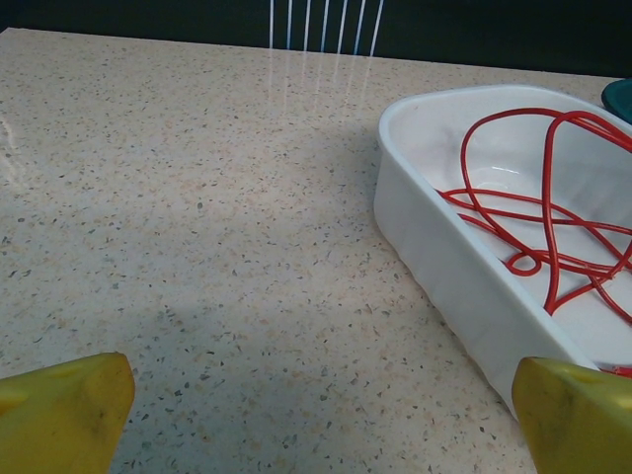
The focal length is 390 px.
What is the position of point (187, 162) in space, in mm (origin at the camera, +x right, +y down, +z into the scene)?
(-89, -51, 266)

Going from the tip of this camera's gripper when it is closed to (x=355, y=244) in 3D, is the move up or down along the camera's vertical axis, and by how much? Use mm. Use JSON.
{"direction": "up", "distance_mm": 29}

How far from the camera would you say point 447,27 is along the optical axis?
407 millimetres

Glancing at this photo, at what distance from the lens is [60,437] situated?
70mm

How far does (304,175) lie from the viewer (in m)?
0.27

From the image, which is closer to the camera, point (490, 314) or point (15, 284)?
point (490, 314)

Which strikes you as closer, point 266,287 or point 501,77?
point 266,287

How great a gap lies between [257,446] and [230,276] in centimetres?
8.5

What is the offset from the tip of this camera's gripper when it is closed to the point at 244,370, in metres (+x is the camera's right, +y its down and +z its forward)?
(-0.033, 0.026, 0.079)

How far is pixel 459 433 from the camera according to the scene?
0.535 ft

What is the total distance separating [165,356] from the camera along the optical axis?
0.17m

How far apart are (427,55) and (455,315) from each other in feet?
1.16

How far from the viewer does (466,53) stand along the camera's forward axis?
0.43 m

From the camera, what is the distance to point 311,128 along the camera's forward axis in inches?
12.19

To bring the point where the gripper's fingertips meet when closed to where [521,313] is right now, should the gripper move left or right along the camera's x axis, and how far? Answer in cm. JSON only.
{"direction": "right", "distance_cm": 7.1}

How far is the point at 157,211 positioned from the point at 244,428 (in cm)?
13.7

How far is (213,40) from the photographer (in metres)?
0.40

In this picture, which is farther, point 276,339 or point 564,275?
point 564,275

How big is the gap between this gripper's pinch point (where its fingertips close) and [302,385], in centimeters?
8.3

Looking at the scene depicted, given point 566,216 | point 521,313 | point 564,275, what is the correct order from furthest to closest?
1. point 566,216
2. point 564,275
3. point 521,313

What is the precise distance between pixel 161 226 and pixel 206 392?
0.340ft

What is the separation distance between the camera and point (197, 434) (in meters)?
0.15

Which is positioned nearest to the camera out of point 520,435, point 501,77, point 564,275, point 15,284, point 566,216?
point 520,435

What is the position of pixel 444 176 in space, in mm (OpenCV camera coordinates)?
(89, -42, 265)

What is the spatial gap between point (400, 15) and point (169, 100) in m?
0.25

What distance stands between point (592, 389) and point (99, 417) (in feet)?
0.33

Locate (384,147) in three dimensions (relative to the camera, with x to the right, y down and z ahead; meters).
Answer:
(0.033, -0.043, 0.187)
